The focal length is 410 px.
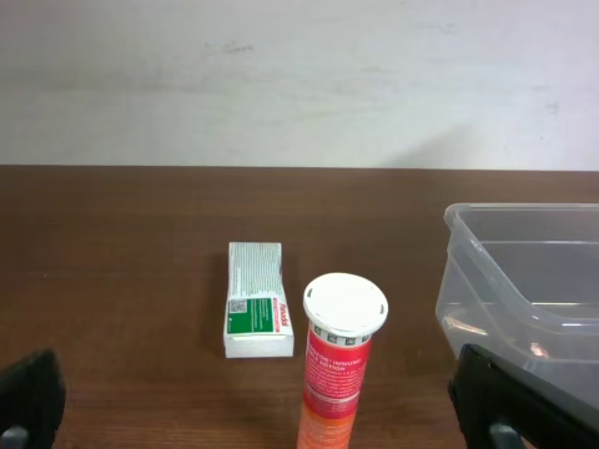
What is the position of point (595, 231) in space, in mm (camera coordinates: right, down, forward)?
(233, 5, 340)

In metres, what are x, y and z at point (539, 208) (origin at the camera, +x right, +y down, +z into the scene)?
(0.182, -0.012, 0.325)

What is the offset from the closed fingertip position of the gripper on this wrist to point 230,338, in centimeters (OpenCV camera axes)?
(-4.1, 4.9, 19.6)

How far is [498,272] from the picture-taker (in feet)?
0.84

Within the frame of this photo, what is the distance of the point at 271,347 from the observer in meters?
0.30

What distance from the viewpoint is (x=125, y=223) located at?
1.510 feet

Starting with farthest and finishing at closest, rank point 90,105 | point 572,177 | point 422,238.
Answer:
point 572,177 → point 90,105 → point 422,238

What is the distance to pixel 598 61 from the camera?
0.59 metres

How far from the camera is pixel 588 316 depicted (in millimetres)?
372

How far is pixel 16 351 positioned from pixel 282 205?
0.32m

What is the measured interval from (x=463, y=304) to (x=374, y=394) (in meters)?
0.09

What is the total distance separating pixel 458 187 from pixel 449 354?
1.073 ft

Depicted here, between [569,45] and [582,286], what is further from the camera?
[569,45]

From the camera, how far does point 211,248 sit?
0.43 m

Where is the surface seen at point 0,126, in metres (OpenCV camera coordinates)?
(-0.442, -0.145, 0.556)

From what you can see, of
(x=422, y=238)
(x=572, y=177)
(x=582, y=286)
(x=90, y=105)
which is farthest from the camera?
(x=572, y=177)

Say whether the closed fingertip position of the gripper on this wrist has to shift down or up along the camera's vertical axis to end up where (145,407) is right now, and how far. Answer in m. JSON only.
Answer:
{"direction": "down", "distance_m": 0.090}

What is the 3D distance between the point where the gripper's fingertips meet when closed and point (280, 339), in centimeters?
20.9

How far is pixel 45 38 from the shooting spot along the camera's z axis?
1.662 feet

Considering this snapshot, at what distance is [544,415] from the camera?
70mm

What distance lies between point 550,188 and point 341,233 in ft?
1.12

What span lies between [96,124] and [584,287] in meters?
0.61

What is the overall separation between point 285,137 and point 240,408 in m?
0.42

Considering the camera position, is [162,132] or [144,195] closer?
[144,195]

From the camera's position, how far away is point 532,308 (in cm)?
23.2

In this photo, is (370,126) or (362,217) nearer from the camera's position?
(362,217)

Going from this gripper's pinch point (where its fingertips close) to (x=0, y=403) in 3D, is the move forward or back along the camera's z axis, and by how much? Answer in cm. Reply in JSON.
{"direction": "back", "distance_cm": 2.7}
